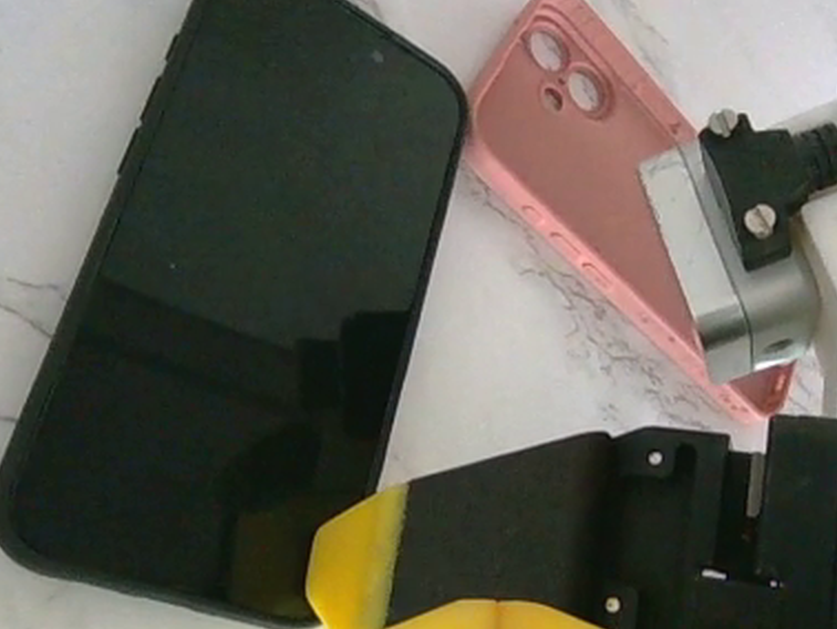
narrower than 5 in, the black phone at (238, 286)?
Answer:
Yep.
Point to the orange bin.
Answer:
No orange bin visible.
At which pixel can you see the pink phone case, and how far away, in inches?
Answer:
(592, 131), 10.9 in
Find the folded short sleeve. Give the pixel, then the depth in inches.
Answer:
Not in view.
